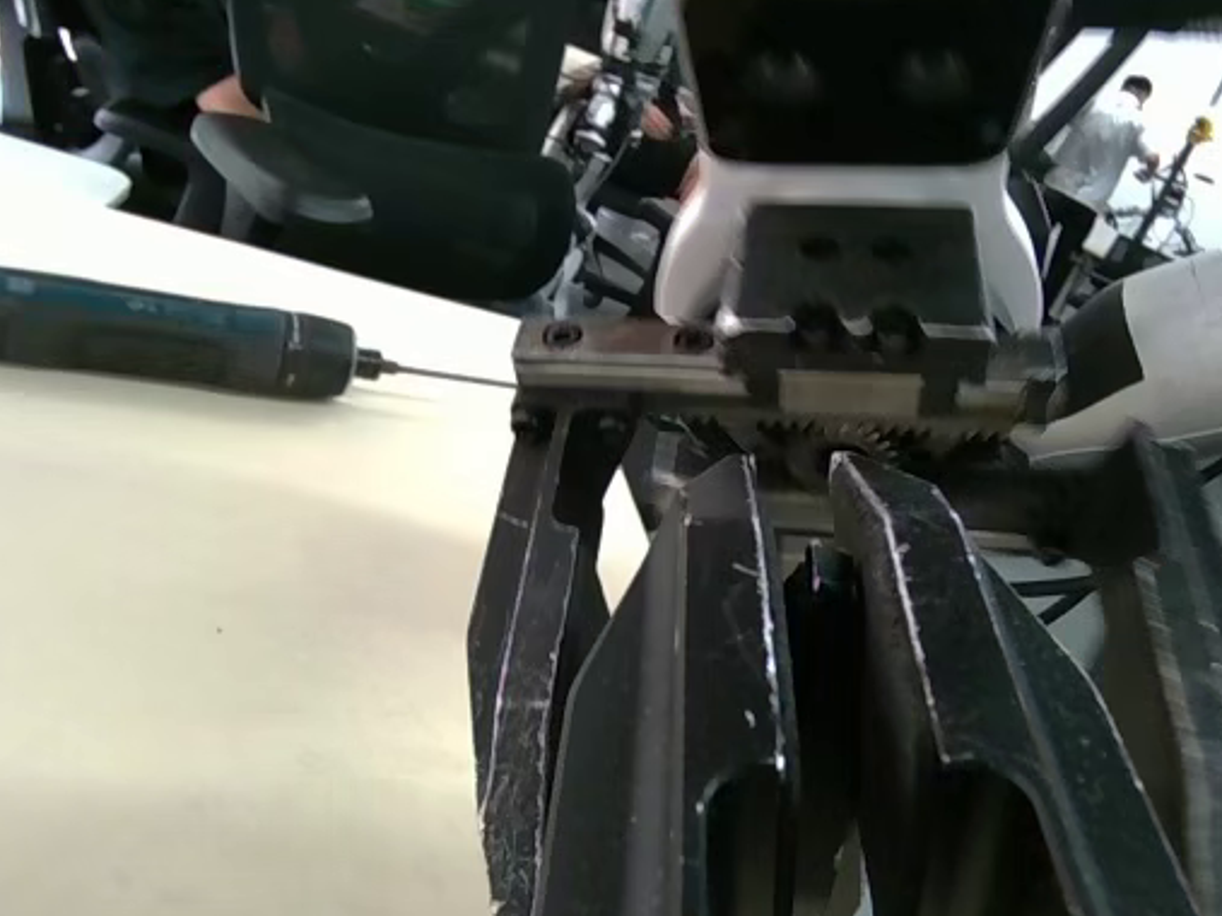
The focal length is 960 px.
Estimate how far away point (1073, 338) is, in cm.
31.4
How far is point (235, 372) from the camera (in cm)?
42.9
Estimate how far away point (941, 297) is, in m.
0.120
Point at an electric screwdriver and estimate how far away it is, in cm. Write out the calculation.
Location: (143, 324)
Opposite edges: (221, 390), (232, 304)
Size in the image = sqrt((232 - 221)^2 + (390 - 304)^2) = 87 px
Real size ≈ 4.0 cm
Depth = focal length * real size / size in the image = 960 * 4.0 / 87 = 44.1 cm
